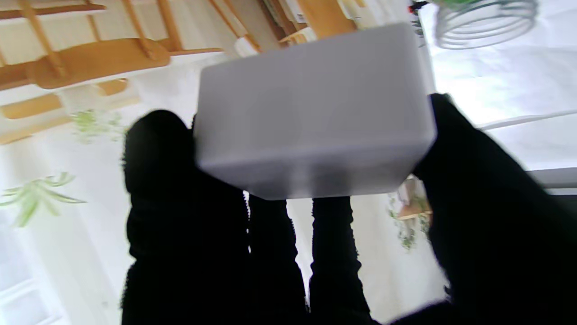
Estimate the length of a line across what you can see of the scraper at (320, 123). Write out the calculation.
Real size ~ 6.1 cm
Endpoints: (195, 152), (429, 98)
Size in pixels = sqrt((429 - 195)**2 + (152 - 98)**2) = 240 px
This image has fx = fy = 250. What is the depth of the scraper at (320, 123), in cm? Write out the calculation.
Distance from the camera = focal length * real size / size in pixels = 250 * 6.1 / 240 = 6.4 cm
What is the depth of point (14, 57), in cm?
30.7
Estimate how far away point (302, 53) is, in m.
0.07
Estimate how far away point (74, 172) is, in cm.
30.9
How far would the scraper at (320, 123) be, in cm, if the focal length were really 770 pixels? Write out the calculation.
Distance from the camera = focal length * real size / size in pixels = 770 * 6.1 / 240 = 19.6 cm
